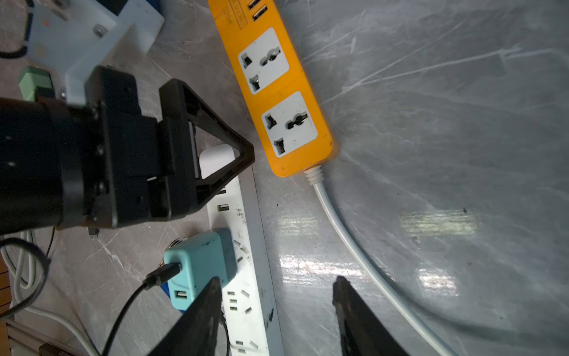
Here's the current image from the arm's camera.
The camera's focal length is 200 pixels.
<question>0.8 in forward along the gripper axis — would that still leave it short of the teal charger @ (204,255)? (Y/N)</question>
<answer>Y</answer>
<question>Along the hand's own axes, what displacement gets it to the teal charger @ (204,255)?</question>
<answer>left: 2.2 in, down: 1.1 in, forward: 1.7 in</answer>
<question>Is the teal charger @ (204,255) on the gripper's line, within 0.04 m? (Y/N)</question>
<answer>N</answer>
